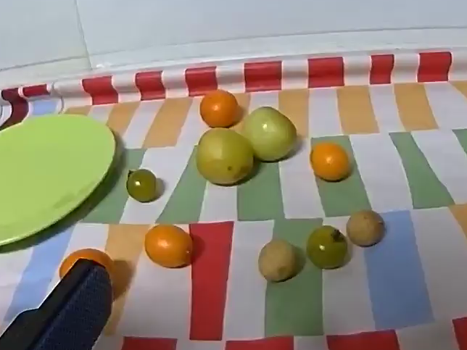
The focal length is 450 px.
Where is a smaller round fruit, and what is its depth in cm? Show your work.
Position in the image: (328, 249)
Edge pixels: (327, 225), (327, 269)
Apparent size = 269 - 225 = 44 px
Real size ≈ 3.1 cm
Depth = focal length × real size / apparent size = 450 × 3.1 / 44 = 31.7 cm
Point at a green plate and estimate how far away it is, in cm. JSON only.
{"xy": [30, 174], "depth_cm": 40.8}
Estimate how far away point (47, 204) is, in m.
0.364
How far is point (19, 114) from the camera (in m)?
0.538
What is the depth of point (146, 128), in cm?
48.0
